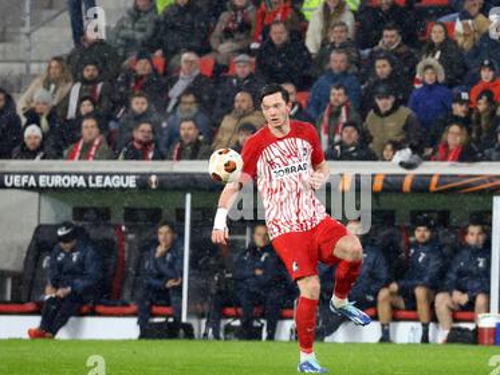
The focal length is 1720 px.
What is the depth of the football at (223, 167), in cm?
1321.1
